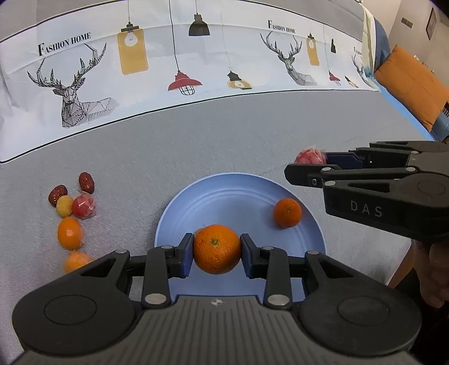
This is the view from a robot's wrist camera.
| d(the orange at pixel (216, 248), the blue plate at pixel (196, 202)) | 0.130 m |
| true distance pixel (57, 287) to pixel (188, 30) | 0.535 m |
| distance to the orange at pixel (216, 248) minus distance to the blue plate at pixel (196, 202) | -0.126 m |
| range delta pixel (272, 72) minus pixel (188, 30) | 0.137 m |
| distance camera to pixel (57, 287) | 0.053 m |
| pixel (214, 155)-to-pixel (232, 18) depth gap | 0.097 m |
